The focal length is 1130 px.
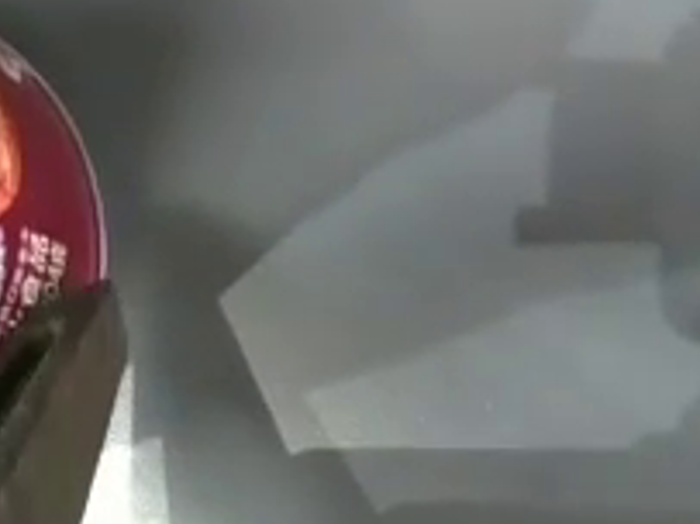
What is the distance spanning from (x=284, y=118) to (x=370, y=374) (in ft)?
0.119

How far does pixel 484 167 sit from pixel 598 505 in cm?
4.7

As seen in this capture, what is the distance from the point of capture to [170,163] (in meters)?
0.156

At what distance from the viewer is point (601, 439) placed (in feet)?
0.470

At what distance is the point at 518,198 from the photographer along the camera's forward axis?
149 millimetres

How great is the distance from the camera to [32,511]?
4.02 inches

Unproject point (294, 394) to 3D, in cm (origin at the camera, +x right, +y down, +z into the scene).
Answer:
(-0.7, 1.7, 14.8)

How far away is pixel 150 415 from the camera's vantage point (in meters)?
0.152

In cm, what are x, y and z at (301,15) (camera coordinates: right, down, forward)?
(-0.6, -3.3, 15.7)

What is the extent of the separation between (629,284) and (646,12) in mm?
37

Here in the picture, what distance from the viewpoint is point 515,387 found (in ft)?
0.475

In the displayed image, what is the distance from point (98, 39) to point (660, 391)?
0.089 meters

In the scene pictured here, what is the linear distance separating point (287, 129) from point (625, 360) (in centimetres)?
5.4

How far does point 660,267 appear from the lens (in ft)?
0.481

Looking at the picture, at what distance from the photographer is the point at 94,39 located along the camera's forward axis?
160 mm

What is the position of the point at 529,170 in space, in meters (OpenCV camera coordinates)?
(0.024, -0.012, 0.150)

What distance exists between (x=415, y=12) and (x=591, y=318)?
0.155 ft

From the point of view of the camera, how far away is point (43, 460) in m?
0.105
